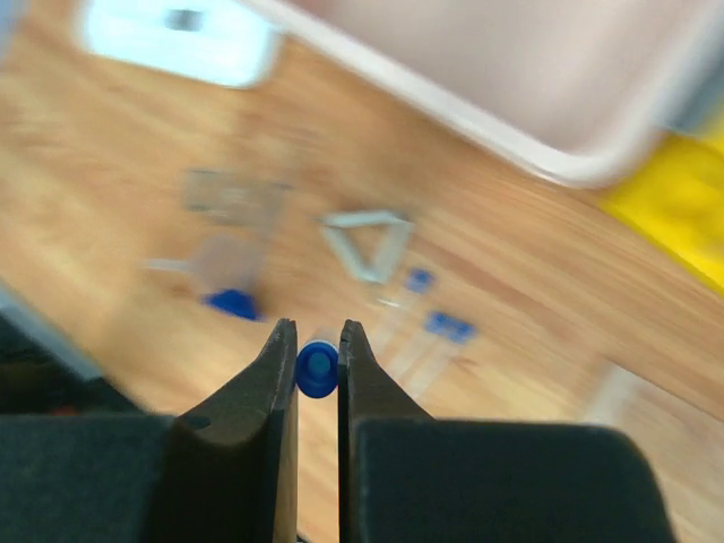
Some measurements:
Estimate the distance from the camera to pixel (500, 221). [cm] -> 38.2
Do you think pixel (145, 151) or pixel (496, 328) is closer to the camera? -> pixel (496, 328)
Tell me the distance from the viewpoint to pixel (553, 341). [cm] -> 37.1
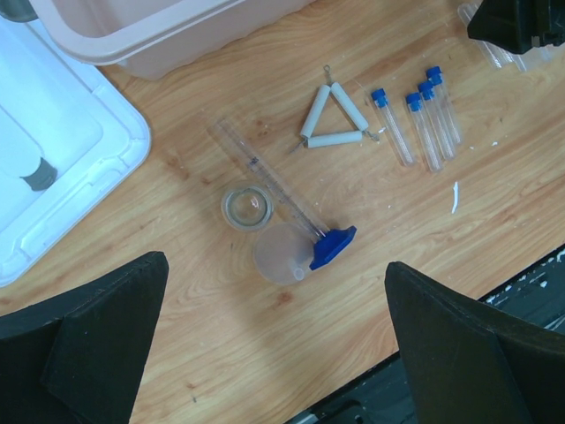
Estimate the distance from the camera to pixel (441, 135). [cm] -> 39.9
Do you think pixel (382, 155) or pixel (136, 261) is closer to the camera? -> pixel (136, 261)
Tell me the distance from the viewpoint to pixel (256, 221). [cm] -> 30.8
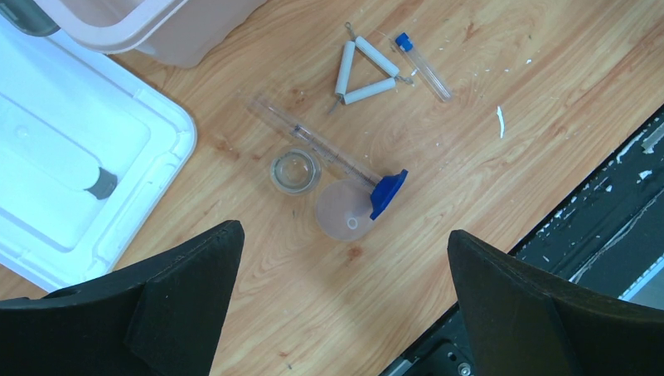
Estimate the distance from the camera to pixel (444, 305). [cm] -> 38.0
Do you think pixel (89, 291) or pixel (15, 75) is closer to the camera? -> pixel (89, 291)
Tell me the distance from the viewpoint to pixel (312, 271). [cm] -> 37.5
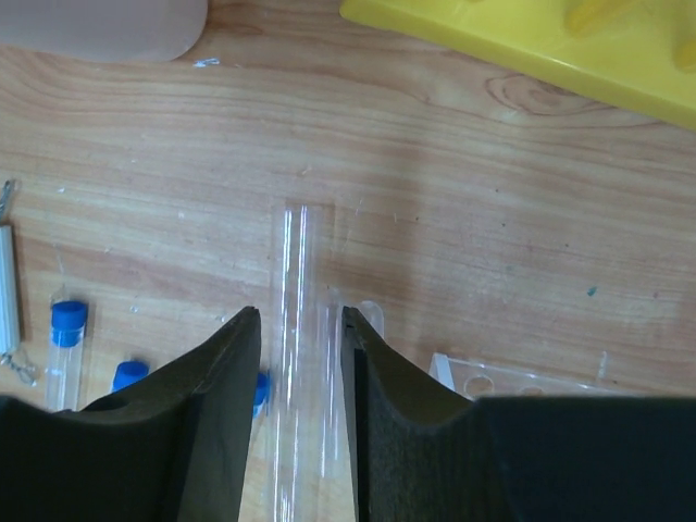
Estimate the distance from the camera to pixel (287, 266). [cm] -> 17.9
Tell me the distance from the viewpoint to pixel (136, 257). [cm] -> 18.6
